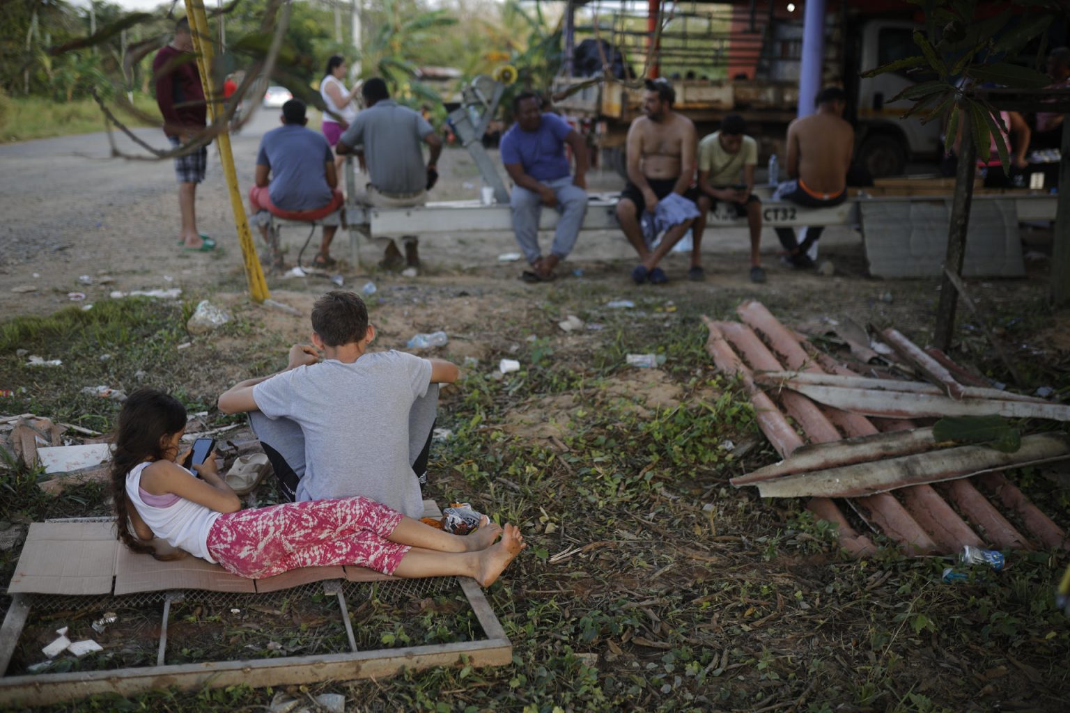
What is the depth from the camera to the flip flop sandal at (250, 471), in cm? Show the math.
Opposite edges: (230, 487), (265, 453)
True size parallel to the image plane ≈ 19.9 cm
Size in the image = √((265 - 230)² + (487 - 453)²) = 49 px
Focal length ≈ 880 px
Depth = focal length · true size / size in the image = 880 · 19.9 / 49 = 357.4 cm
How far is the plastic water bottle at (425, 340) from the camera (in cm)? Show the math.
Opposite edges: (406, 343), (448, 338)
True size parallel to the image plane ≈ 25.6 cm
Size in the image = √((448 - 406)² + (343 - 338)²) = 42 px
Depth = focal length · true size / size in the image = 880 · 25.6 / 42 = 536.4 cm
